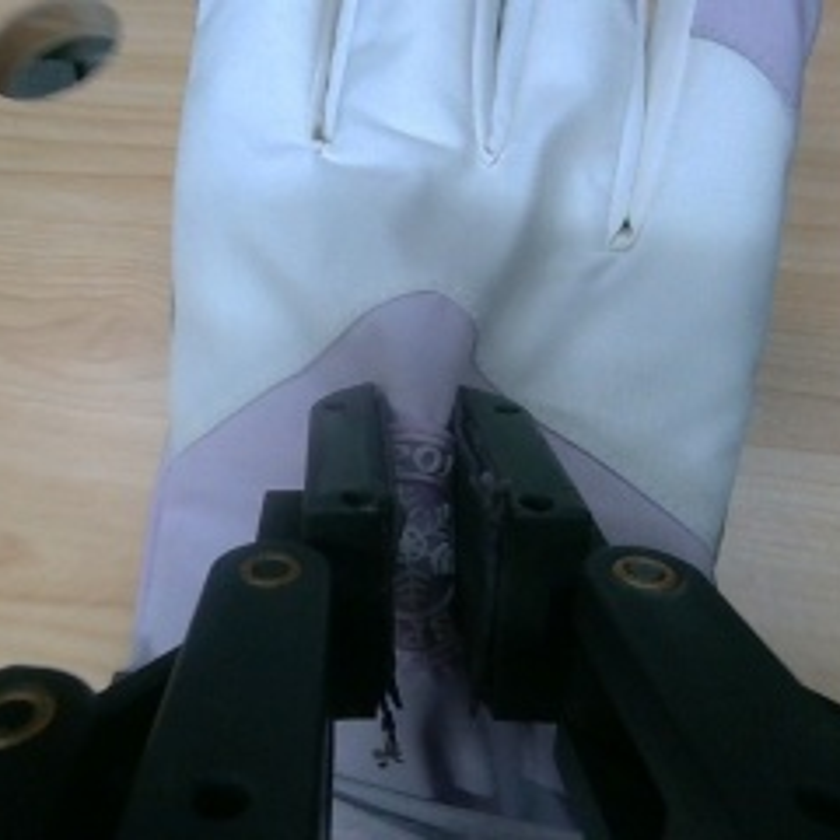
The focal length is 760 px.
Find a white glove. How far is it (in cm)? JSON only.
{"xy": [484, 169], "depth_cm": 12.5}
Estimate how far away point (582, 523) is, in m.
0.074
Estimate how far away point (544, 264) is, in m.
0.131
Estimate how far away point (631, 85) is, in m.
0.136
